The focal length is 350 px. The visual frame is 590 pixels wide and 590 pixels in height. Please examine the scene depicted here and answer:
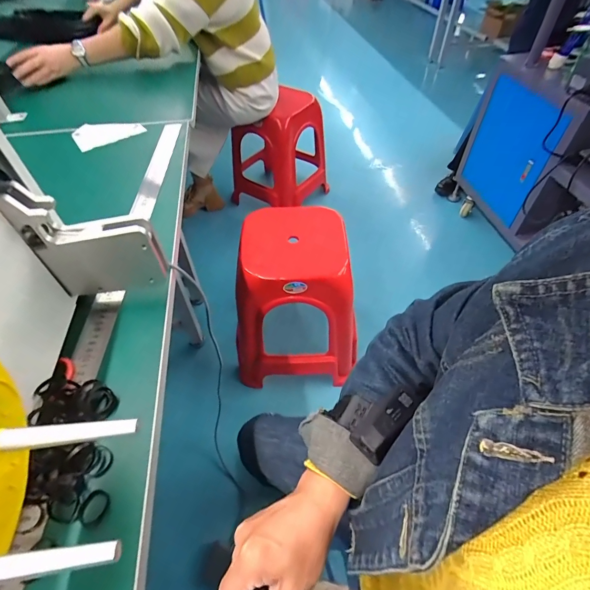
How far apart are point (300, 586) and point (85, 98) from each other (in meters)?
1.31

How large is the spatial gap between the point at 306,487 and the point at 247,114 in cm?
144.7

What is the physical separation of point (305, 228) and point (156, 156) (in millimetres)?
417

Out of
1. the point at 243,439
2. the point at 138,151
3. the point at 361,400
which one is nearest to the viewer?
the point at 361,400

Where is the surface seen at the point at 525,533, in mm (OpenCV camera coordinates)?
(107, 111, 161)

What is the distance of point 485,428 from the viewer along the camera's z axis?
6.73 inches

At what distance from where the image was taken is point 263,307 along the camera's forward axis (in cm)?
93.4

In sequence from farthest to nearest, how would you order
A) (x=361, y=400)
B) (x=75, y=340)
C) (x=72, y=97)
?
1. (x=72, y=97)
2. (x=75, y=340)
3. (x=361, y=400)

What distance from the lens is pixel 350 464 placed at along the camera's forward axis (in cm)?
30.0

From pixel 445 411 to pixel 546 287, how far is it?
9.5 cm

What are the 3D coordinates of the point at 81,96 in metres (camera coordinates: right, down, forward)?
(-0.646, -0.598, 1.049)

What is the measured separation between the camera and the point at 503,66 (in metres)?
1.28

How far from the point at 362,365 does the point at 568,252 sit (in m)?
0.21

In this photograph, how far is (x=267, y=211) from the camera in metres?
1.02

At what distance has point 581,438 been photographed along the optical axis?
0.485ft

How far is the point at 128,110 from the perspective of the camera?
3.679ft

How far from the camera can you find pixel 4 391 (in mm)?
247

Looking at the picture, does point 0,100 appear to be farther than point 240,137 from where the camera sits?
No

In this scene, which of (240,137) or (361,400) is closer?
(361,400)

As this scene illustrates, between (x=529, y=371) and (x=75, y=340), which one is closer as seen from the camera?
(x=529, y=371)

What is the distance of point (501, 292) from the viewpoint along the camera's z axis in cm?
20.1

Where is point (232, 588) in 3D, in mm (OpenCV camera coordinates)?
(-48, 225, 266)

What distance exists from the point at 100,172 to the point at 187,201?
40.58 inches
